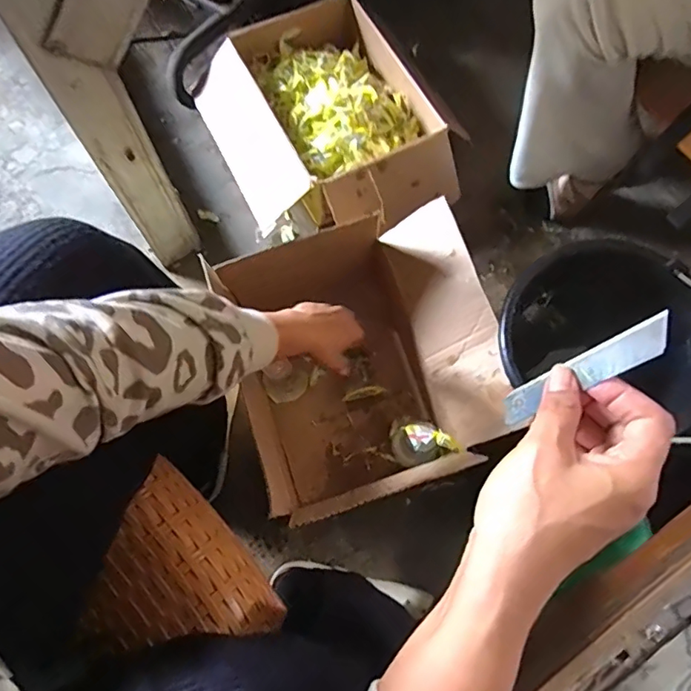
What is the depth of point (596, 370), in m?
0.288
